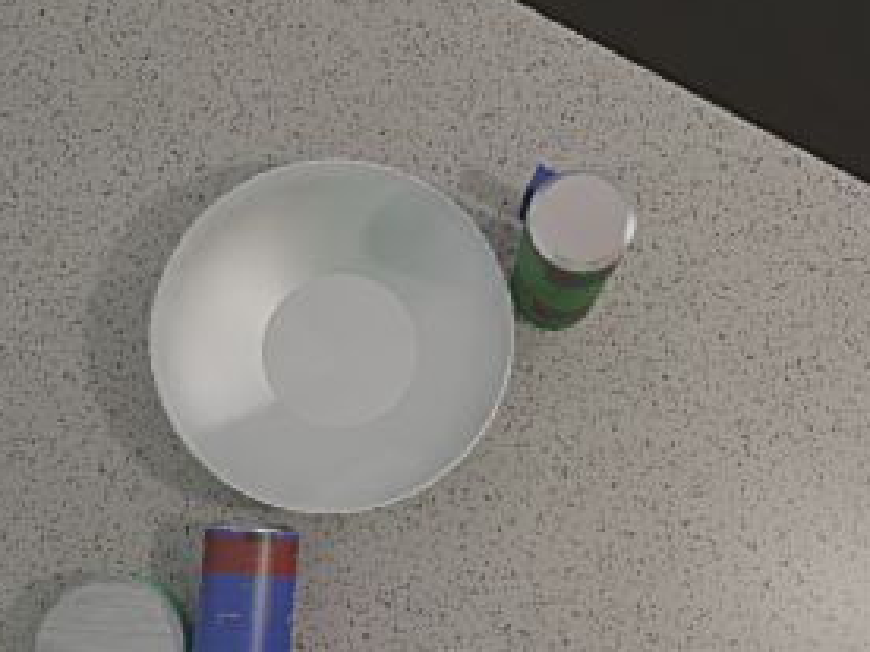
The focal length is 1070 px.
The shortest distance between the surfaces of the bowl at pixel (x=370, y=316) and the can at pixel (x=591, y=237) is 7 mm.
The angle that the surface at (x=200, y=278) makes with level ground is 46°.
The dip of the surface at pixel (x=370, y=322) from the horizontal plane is 0°.
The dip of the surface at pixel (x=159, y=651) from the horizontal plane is 3°.
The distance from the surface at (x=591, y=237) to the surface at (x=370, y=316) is 174 mm.
